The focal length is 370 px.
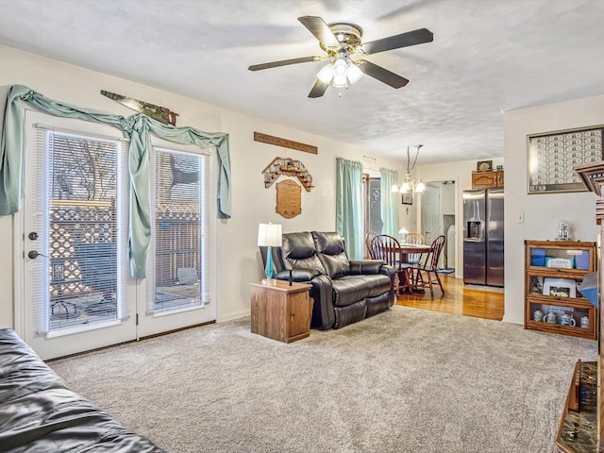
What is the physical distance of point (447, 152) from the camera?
6.74m

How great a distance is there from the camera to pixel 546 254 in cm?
397

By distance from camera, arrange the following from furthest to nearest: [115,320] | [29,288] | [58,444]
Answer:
[115,320] > [29,288] > [58,444]

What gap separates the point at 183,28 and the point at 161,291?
8.02 ft

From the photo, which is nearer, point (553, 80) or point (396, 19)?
point (396, 19)

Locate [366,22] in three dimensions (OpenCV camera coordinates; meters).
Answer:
(0.42, -1.33, 2.43)

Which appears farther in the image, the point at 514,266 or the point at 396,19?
the point at 514,266

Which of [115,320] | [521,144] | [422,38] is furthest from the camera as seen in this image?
[521,144]

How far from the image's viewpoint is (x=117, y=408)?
226cm

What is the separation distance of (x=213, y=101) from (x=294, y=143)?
58.1 inches

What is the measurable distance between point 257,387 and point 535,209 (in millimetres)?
3562

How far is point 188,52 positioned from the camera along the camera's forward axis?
9.50ft

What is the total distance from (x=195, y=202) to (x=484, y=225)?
5360 mm

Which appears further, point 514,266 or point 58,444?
point 514,266

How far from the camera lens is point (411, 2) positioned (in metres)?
2.20

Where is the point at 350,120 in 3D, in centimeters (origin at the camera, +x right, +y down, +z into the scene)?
(62, -136, 475)

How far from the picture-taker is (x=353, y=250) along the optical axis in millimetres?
6164

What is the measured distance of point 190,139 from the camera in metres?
3.95

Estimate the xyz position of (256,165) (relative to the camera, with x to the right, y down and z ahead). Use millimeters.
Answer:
(-582, -774, 4730)

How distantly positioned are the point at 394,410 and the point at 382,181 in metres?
5.32

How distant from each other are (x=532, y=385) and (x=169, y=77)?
151 inches

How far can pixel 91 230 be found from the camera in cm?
325

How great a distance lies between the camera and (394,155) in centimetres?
712
